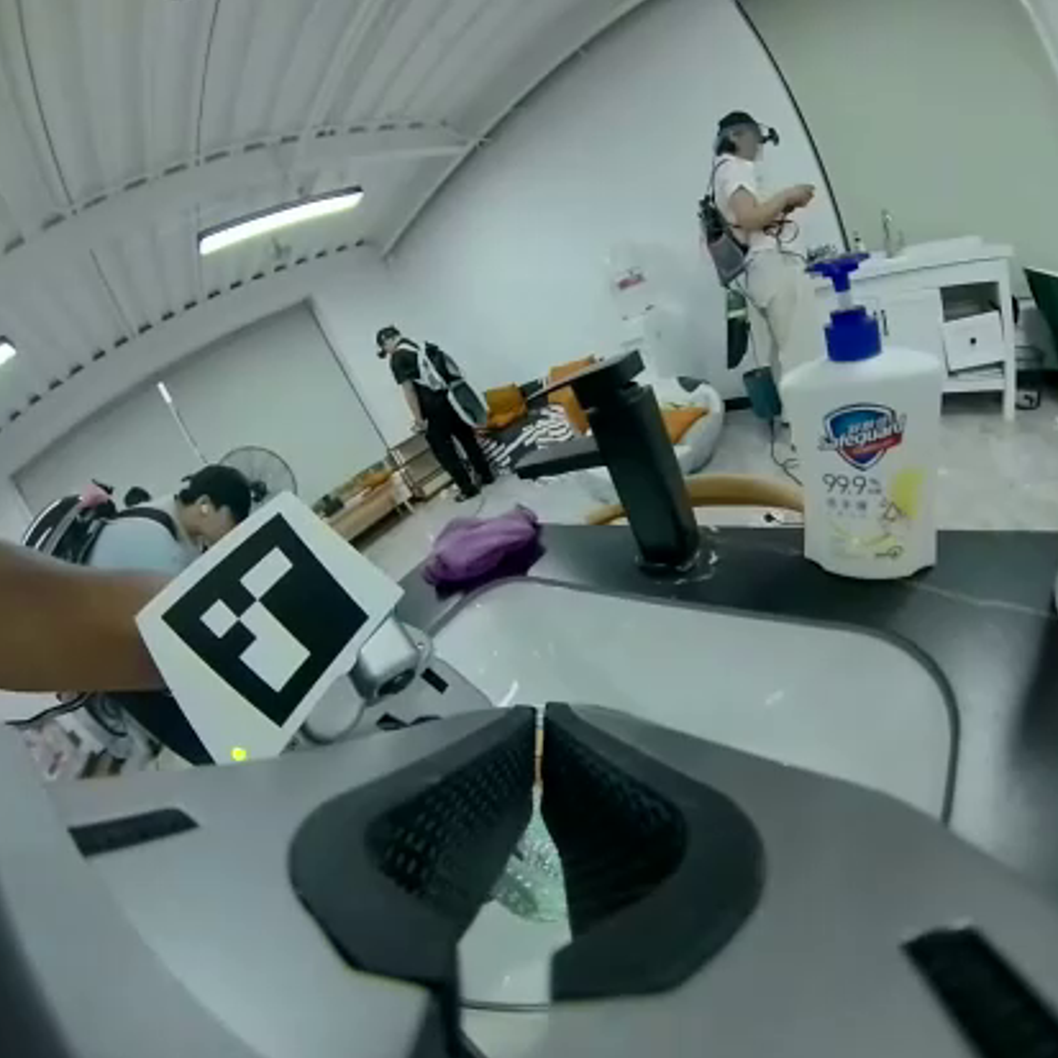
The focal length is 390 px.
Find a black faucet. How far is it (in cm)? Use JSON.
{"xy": [631, 444], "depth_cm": 28.6}
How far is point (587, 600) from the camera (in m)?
0.35
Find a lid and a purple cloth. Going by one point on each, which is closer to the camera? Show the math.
Lid: pixel (851, 331), depth ≈ 16.6 cm
Purple cloth: pixel (477, 549), depth ≈ 46.7 cm
Compare the depths: 16.6 < 46.7
Closer: lid
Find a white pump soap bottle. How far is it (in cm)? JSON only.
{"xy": [864, 408], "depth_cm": 17.0}
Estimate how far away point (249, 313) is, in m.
3.03
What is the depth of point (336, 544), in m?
0.13
